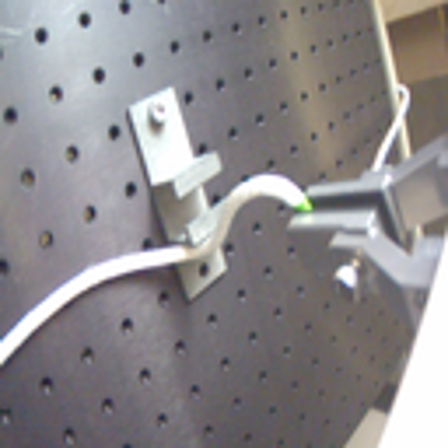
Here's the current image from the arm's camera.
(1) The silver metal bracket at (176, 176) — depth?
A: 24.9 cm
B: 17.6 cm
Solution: B: 17.6 cm
